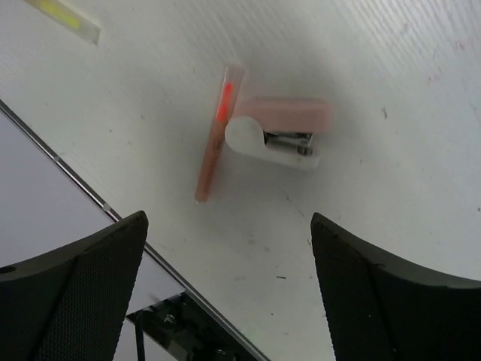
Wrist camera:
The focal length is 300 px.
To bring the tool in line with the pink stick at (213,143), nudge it left.
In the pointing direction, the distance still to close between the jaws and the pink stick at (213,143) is 0.083 m.
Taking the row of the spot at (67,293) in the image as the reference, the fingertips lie above it.
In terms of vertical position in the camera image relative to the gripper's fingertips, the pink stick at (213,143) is further up.
